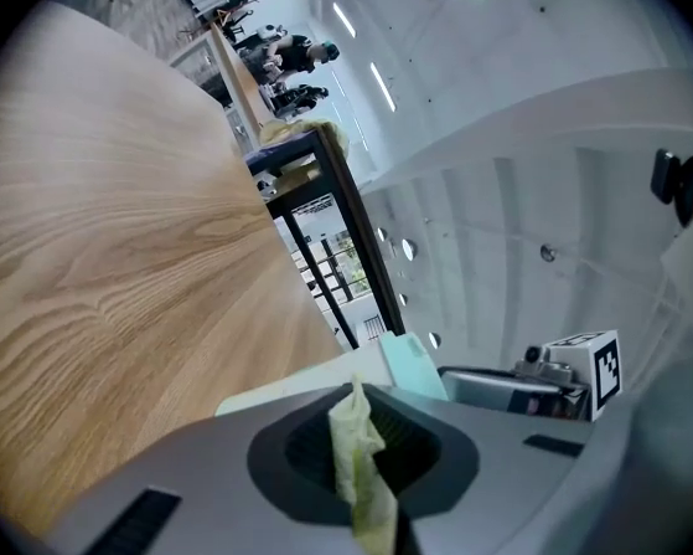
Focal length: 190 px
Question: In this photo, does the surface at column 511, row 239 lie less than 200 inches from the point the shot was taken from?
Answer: Yes

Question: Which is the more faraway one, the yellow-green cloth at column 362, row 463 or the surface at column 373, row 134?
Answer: The surface at column 373, row 134

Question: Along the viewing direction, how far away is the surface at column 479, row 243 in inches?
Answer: 129.7 inches

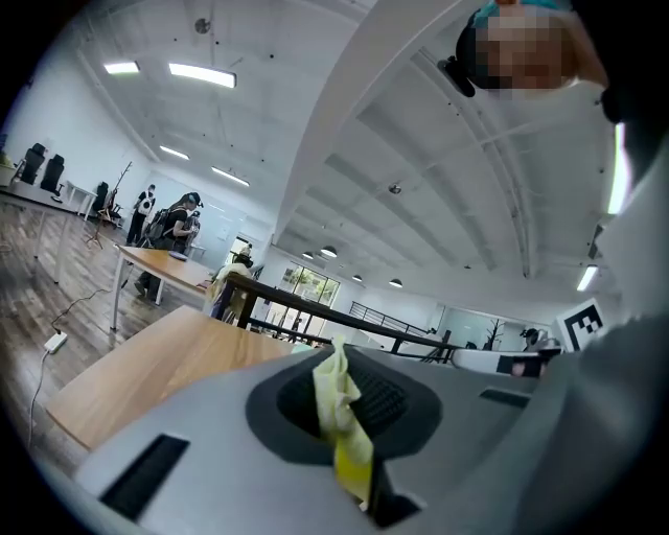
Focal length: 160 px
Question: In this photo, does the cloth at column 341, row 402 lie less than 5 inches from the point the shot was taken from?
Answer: Yes

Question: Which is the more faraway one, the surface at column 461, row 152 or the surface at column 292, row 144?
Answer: The surface at column 292, row 144

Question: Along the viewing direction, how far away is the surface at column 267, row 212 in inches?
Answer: 182.6 inches

